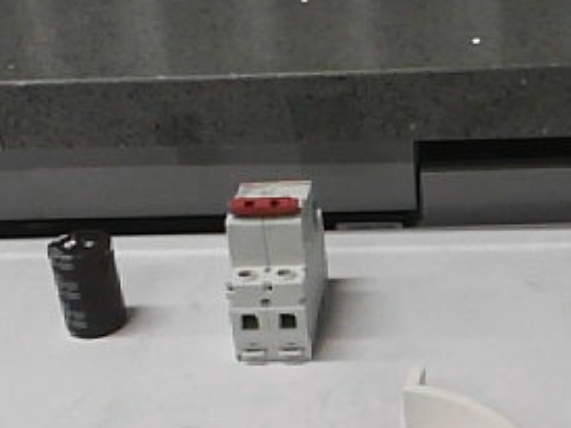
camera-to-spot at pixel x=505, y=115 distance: 21.0 inches
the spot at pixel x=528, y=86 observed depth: 20.7 inches
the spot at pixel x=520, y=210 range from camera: 22.7 inches
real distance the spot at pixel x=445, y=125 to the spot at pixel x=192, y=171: 5.8 inches
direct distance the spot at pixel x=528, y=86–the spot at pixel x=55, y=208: 11.1 inches
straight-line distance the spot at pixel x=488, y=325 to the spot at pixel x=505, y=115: 4.7 inches
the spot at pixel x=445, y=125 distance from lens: 21.4 inches
